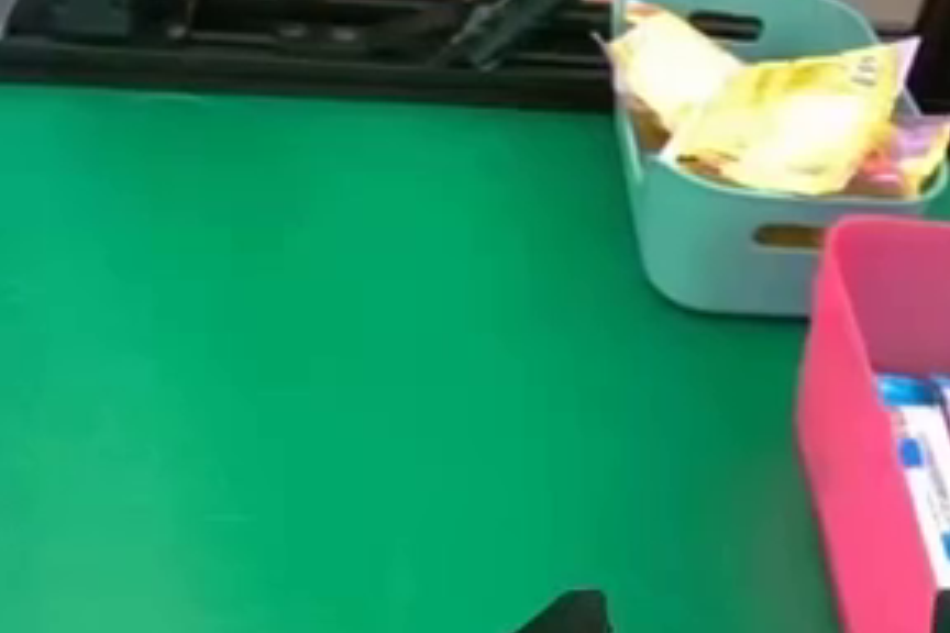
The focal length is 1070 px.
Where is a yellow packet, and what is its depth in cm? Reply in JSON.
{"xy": [783, 136], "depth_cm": 35.9}
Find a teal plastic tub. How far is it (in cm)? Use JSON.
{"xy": [733, 239], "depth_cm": 35.1}
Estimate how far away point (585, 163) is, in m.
0.443
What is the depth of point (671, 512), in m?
0.322
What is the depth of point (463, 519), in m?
0.308
